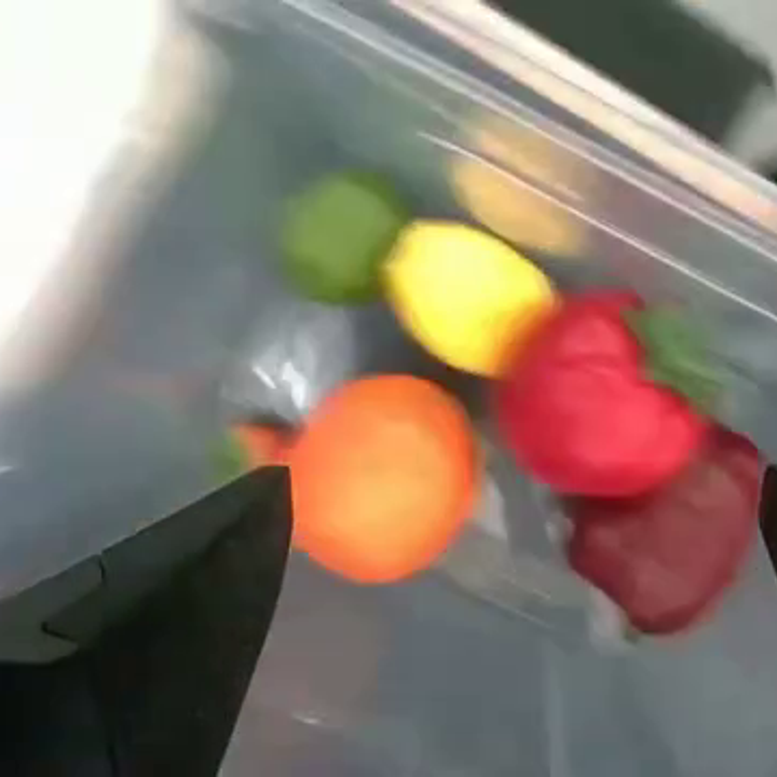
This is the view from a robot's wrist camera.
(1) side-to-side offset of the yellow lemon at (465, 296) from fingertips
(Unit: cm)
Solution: left: 1.6cm
